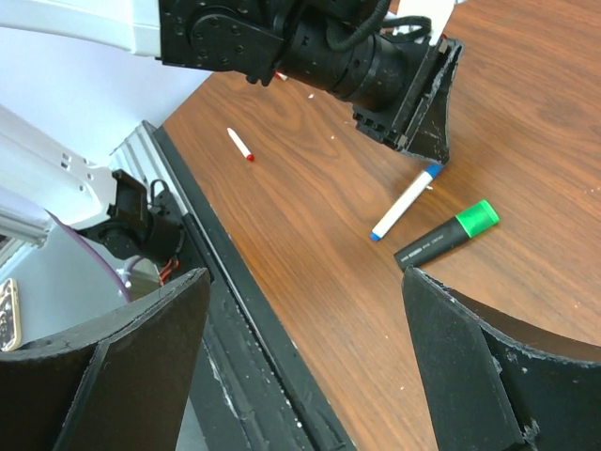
[request] Along whichever side is longest, how long is the black marker at pixel (427, 246)? (Unit: centimeters)
[reply] ~10.5 cm
[request] Could you tell me whether the black marker at pixel (427, 246) would fit into a gap 1.4 cm wide? Yes or no?
[reply] no
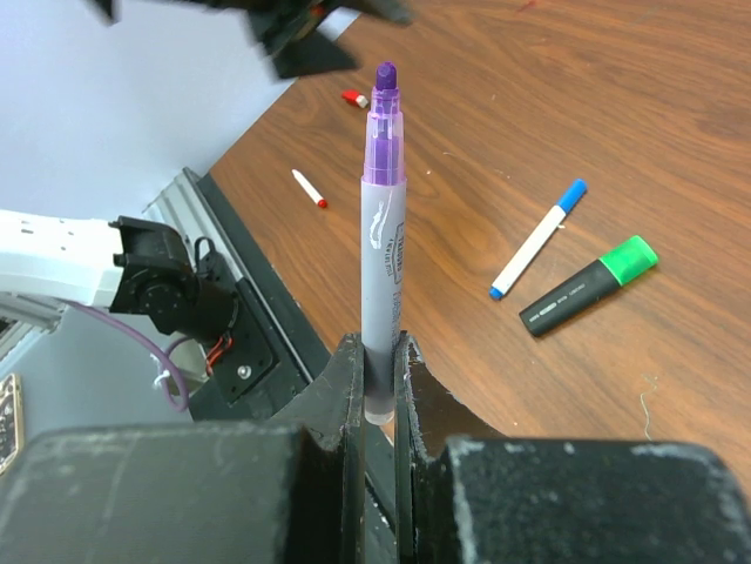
[request] Along whichever side is longest, how long is the purple-tipped pen at pixel (384, 222)? (Unit: centimeters)
[reply] ~9.7 cm
